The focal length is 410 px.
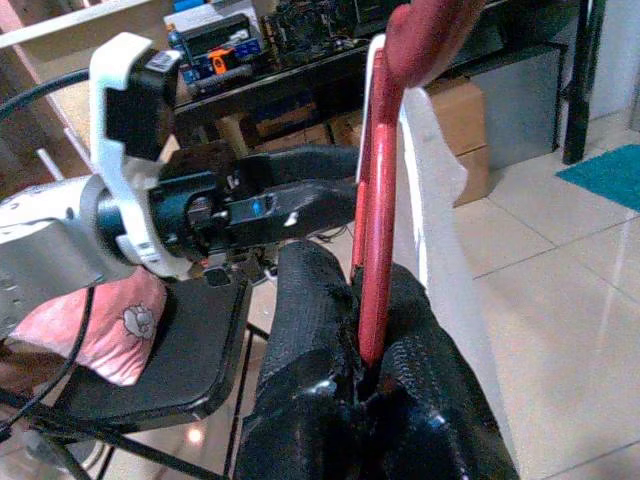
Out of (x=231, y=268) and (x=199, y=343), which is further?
(x=199, y=343)

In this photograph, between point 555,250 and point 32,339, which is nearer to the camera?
point 32,339

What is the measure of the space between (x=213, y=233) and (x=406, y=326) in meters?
0.153

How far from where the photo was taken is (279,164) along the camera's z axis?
228mm

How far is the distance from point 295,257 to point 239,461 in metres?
0.043

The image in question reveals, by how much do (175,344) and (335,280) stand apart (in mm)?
835

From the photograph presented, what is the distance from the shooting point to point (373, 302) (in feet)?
0.204

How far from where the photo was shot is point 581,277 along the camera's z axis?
104.7 cm

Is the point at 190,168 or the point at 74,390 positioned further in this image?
the point at 74,390

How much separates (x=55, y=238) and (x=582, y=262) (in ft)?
3.977

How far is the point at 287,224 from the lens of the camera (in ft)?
0.630

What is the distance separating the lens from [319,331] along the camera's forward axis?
64 mm

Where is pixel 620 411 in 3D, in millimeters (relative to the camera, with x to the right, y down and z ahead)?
(614, 361, 831)

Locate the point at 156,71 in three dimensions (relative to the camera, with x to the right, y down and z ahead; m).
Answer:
(-0.072, -0.072, 0.176)

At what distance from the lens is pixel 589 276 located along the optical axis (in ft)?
3.426

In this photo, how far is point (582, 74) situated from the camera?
1318 millimetres

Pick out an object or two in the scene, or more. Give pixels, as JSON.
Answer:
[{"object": "red hanger", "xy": [375, 250]}]

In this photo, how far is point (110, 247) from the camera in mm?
223
